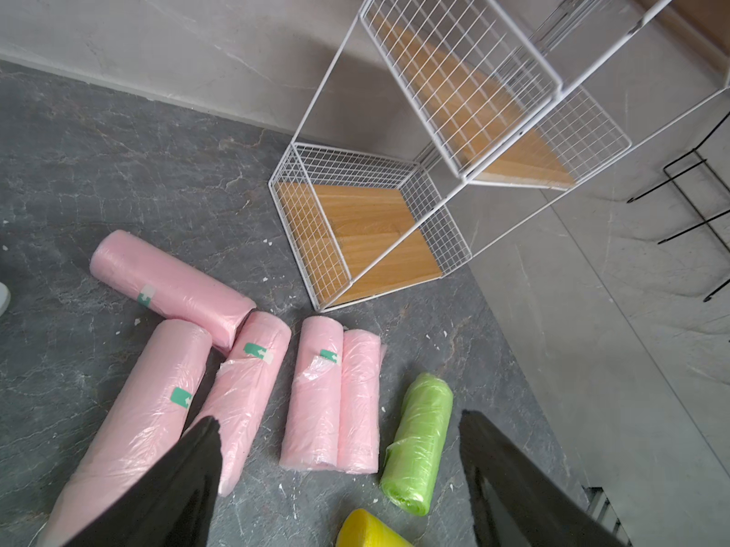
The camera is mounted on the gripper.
Question: Distance of the green roll seen at (408, 479) from the lens?
[A] 0.572 m
[B] 0.306 m
Answer: [B]

Question: You're looking through the wrist camera. How would you move to aim straight at the green roll seen at (408, 479)?
[A] right by 0.066 m, up by 0.232 m
[B] right by 0.066 m, down by 0.232 m
[C] left by 0.066 m, down by 0.232 m
[D] left by 0.066 m, up by 0.232 m
Answer: [B]

Question: What direction, left or right, puts the gripper in line with the longer pink roll seen at (241, 392)?
[A] right
[B] left
Answer: [B]

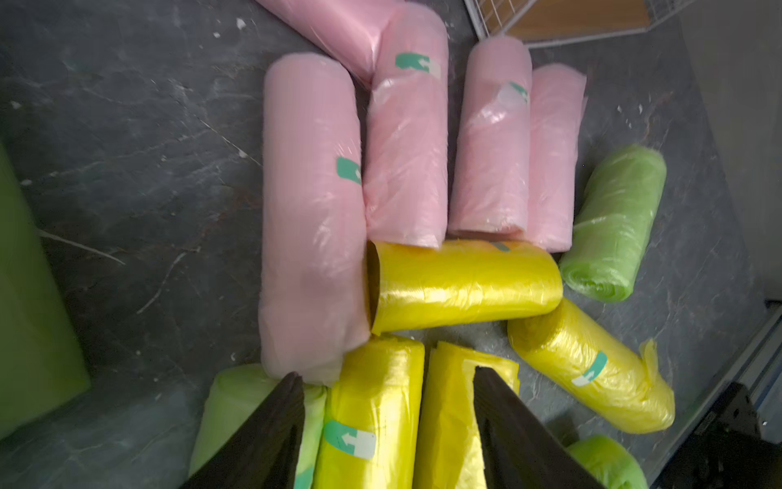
Question: Distance of the longer pink roll seen at (490, 196) from the lens?
[A] 0.310 m
[B] 0.172 m
Answer: [B]

Question: You're looking through the wrist camera. How would you move to aim straight at the longer pink roll seen at (490, 196)?
[A] right by 0.063 m, down by 0.030 m
[B] right by 0.063 m, up by 0.030 m
[C] left by 0.063 m, up by 0.030 m
[D] left by 0.063 m, down by 0.030 m
Answer: [B]

Question: What direction, left or right, puts the gripper in line with the green roll seen at (612, 226)?
[A] right
[B] left
Answer: [A]

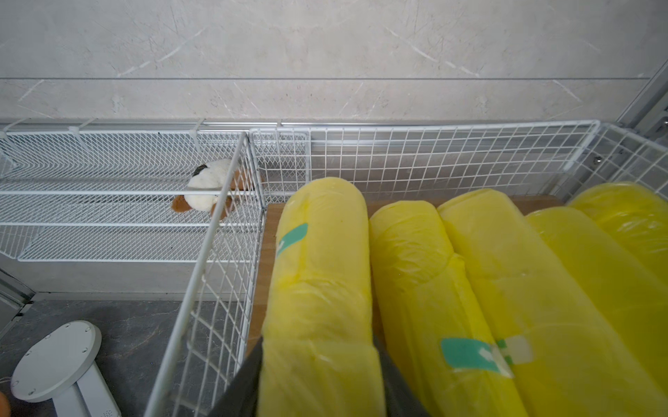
Question: Distance of the yellow roll seen at (428, 303) from the lens?
[A] 0.222 m
[B] 0.108 m
Answer: [B]

Question: You're looking through the wrist camera. How would you move to aim straight at the yellow roll seen at (428, 303)?
[A] left by 0.048 m, up by 0.003 m
[B] right by 0.048 m, up by 0.003 m
Answer: [B]

Question: What direction, left or right, puts the gripper in line with the teal sticker seen at (467, 353)?
[A] left
[B] right
Answer: [B]

